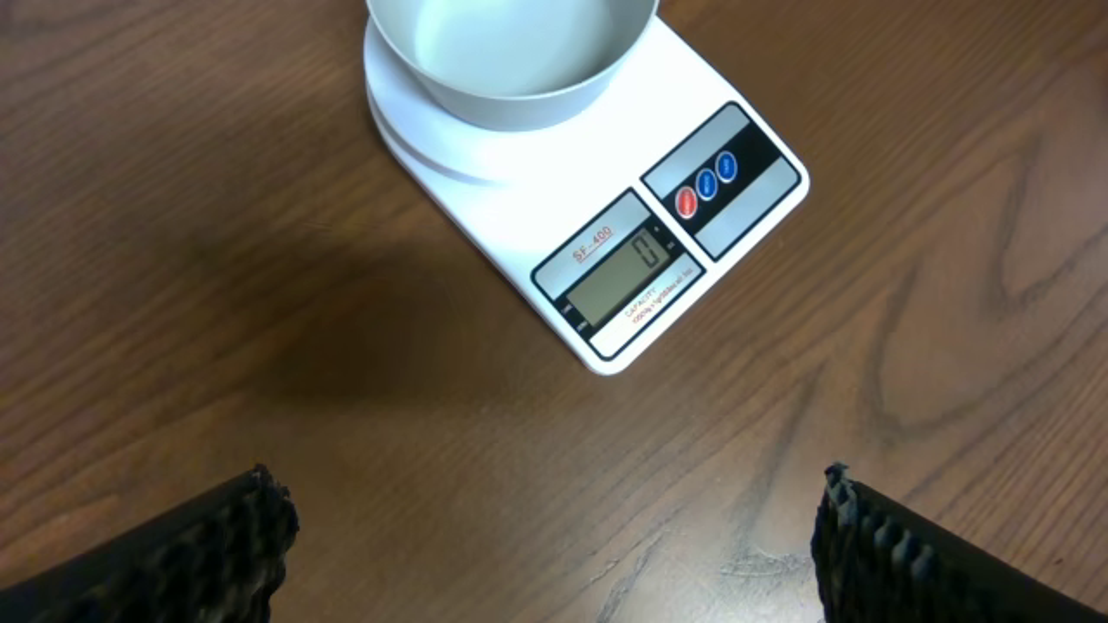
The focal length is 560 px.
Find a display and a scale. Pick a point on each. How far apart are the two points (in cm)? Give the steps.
Display: pixel (641, 258), depth ≈ 26.9 cm
Scale: pixel (613, 205), depth ≈ 27.1 cm
Offset in the image plane ≈ 2.9 cm
Depth offset = 27.1 - 26.9 = 0.2 cm
Total distance = sqrt(offset in the image plane^2 + depth offset^2) = sqrt(2.9^2 + 0.2^2) = 2.9 cm
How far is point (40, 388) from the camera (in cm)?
26.2
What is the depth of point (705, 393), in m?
0.274
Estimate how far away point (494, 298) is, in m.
0.280
